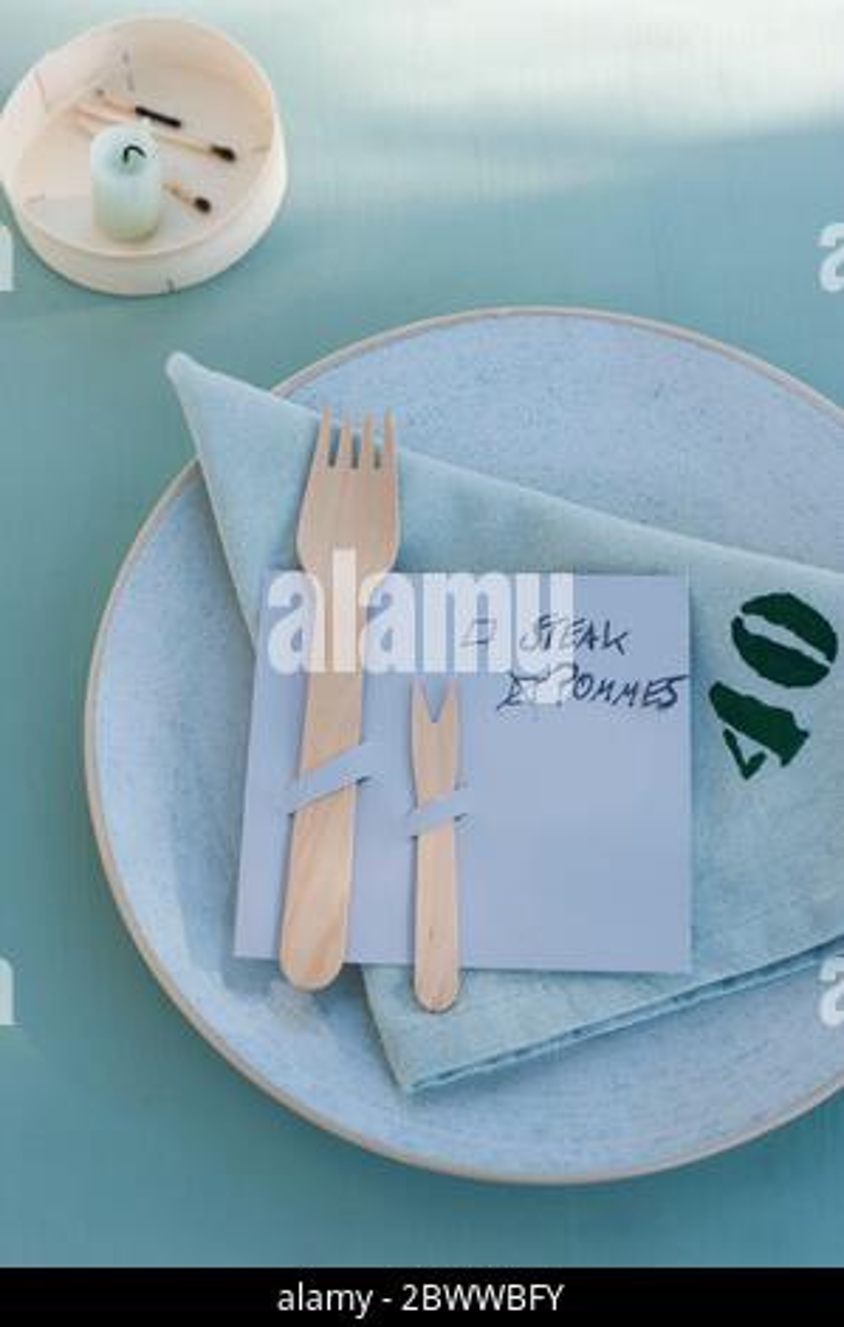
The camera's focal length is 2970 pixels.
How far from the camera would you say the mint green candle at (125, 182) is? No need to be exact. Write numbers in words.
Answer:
eighty-one centimetres
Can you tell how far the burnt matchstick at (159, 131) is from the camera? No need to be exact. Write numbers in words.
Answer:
eighty-four centimetres
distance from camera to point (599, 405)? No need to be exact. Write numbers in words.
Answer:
eighty centimetres
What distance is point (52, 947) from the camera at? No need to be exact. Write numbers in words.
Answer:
seventy-eight centimetres
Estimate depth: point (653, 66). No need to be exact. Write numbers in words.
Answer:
eighty-five centimetres
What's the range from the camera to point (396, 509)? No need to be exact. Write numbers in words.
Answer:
seventy-seven centimetres
